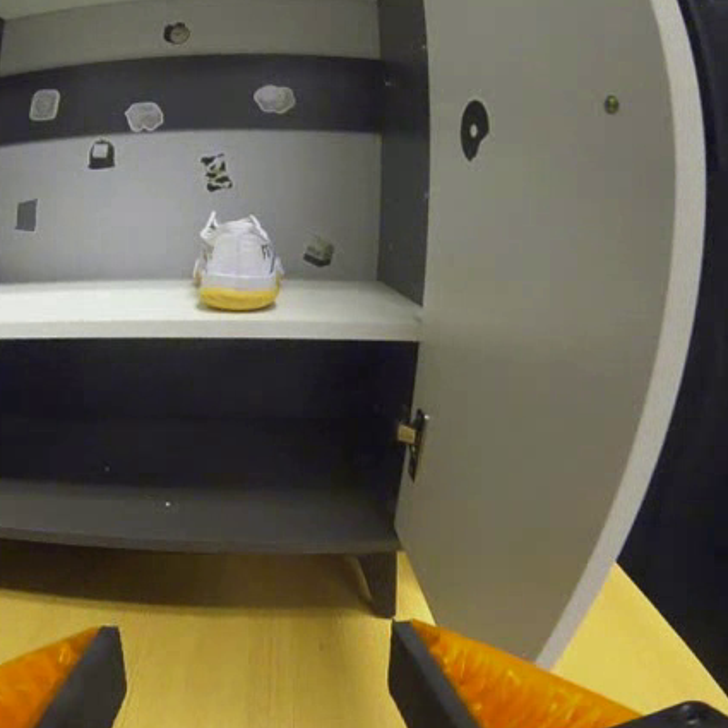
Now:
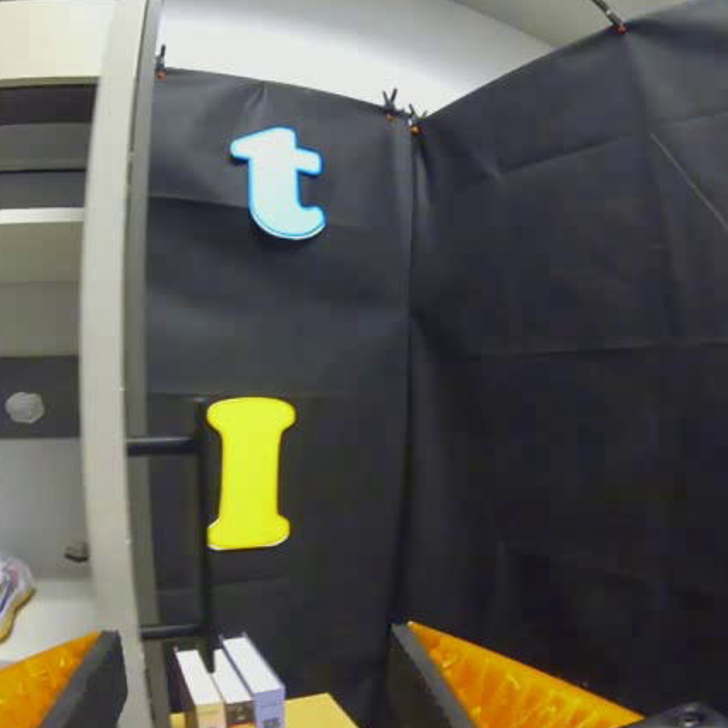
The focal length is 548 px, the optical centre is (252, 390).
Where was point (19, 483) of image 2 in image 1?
[262, 176]
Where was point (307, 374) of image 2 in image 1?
hidden
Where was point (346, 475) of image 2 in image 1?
hidden
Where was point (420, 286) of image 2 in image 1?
hidden
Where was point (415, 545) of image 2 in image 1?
hidden
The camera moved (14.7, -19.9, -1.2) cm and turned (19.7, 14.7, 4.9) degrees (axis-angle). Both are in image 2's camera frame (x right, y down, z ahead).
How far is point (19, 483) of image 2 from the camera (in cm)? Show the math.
Match in image 1: (262, 176)
Lens distortion: too large to triangulate
Depth by eye ≈ 67.7 cm
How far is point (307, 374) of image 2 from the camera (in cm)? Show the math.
Match in image 1: hidden, so can't triangulate
Depth by eye ≈ 105.3 cm
